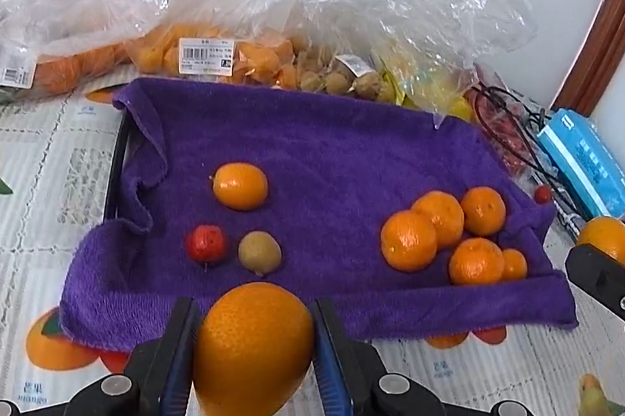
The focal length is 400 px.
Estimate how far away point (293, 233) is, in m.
0.273
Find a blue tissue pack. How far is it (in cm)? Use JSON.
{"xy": [593, 175], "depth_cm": 34.9}
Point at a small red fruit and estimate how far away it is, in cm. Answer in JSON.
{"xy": [207, 246], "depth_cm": 22.9}
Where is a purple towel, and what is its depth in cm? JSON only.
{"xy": [342, 163], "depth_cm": 33.5}
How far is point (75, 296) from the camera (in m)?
0.189
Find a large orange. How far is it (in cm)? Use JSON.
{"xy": [407, 235], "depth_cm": 24.7}
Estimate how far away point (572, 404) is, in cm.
20.9
